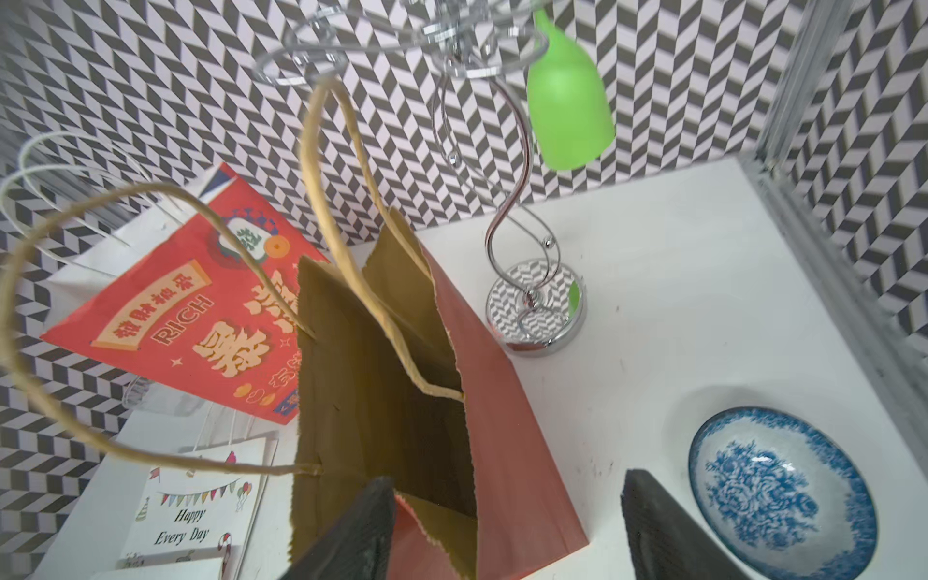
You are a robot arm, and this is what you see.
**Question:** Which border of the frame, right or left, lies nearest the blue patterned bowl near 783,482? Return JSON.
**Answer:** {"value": "right"}

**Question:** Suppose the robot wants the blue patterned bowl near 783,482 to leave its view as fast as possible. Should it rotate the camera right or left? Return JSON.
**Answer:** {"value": "left"}

